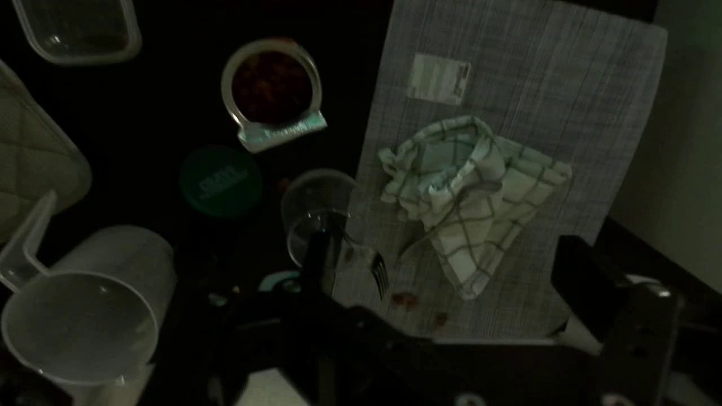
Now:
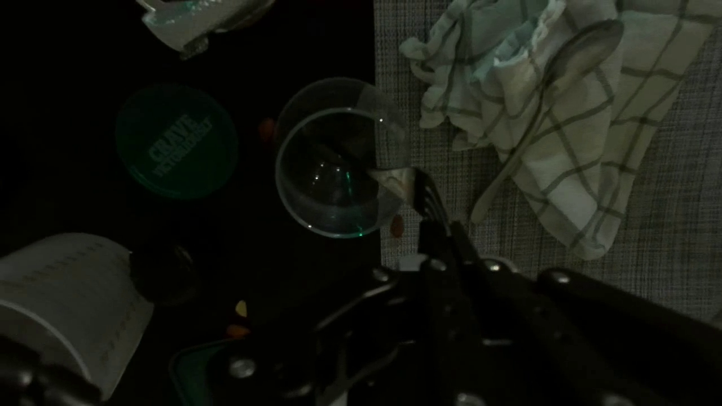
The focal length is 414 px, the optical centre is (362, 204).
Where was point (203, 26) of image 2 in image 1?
[269, 145]
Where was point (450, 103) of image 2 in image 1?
[401, 194]
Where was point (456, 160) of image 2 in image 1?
[399, 223]
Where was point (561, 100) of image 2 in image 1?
[465, 208]
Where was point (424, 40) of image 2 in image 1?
[394, 152]
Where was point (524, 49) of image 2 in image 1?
[446, 188]
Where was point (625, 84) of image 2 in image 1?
[503, 207]
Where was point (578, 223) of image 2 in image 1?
[461, 277]
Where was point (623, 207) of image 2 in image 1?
[492, 271]
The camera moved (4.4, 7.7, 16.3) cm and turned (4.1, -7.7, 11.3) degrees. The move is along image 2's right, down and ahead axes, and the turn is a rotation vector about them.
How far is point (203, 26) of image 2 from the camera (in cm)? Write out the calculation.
Match in image 1: (269, 145)
Lens distortion: small
With the camera's turn undone = (269, 145) rotated by (-4.1, 7.7, -11.3) degrees = (320, 189)
Shift in y = 189 - 26 = 163 px
Pixels from centre = 189 - 204 = -15 px
Depth = (focal length * move down - pixels from centre * move ahead) / shift = (414 * 7.7 - (-15) * 16.3) / 163 = (3187.8 - (-244.5)) / 163 = 3432.3 / 163 = 21.1 cm
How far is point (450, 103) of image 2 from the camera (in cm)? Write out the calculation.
Match in image 1: (401, 194)
Lens distortion: small
With the camera's turn undone = (401, 194) rotated by (-4.1, 7.7, -11.3) degrees = (458, 210)
Shift in y = 210 - 103 = 107 px
Pixels from centre = 210 - 204 = 6 px
Depth = (focal length * move down - pixels from centre * move ahead) / shift = (414 * 7.7 - 6 * 16.3) / 107 = (3187.8 - 97.8) / 107 = 3090 / 107 = 28.9 cm
